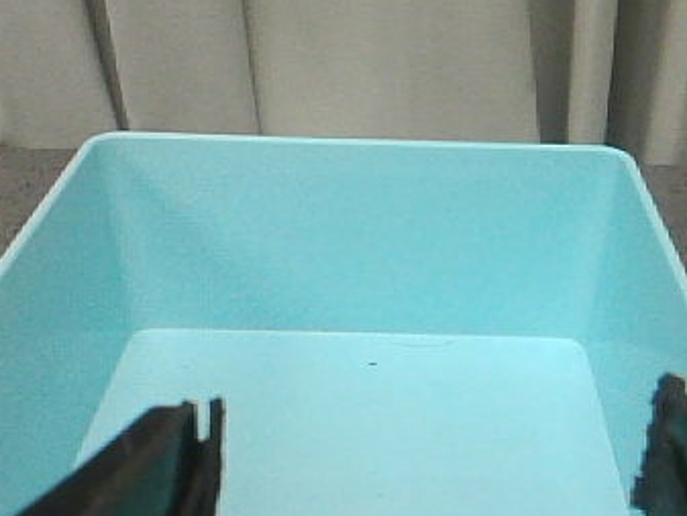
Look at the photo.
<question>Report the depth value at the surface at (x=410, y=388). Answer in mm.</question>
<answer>452 mm.</answer>
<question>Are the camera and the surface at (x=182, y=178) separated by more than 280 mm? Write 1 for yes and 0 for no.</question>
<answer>1</answer>
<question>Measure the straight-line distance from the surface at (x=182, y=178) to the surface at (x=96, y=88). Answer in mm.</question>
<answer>234 mm.</answer>
